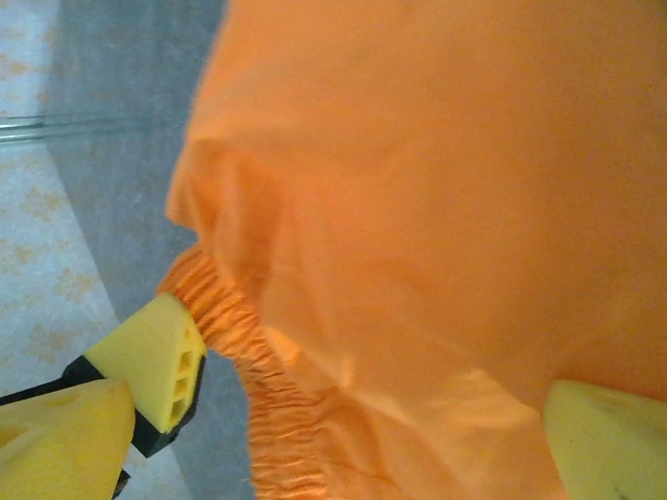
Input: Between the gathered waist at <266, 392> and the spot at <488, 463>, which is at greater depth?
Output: The gathered waist at <266, 392> is farther.
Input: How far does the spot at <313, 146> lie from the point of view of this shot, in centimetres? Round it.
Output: Somewhere near 14cm.
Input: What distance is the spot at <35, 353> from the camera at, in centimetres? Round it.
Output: Approximately 60cm.
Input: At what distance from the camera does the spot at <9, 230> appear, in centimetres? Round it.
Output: The spot at <9, 230> sits about 62cm away.
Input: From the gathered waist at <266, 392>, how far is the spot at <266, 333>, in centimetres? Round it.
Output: Just about 4cm.
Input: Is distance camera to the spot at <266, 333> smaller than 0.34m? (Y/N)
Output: Y
